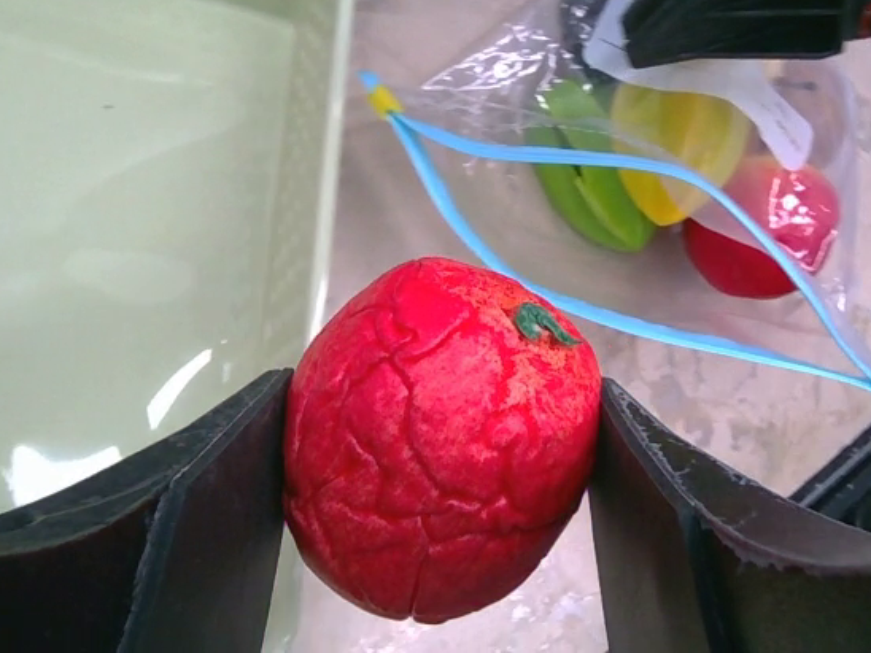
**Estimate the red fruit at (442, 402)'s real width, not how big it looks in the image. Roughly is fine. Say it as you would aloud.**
two inches

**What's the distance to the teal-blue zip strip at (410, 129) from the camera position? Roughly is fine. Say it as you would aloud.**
eleven inches

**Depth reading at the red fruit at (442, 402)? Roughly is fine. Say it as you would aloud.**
four inches

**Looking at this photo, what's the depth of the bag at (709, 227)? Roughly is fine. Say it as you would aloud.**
thirteen inches

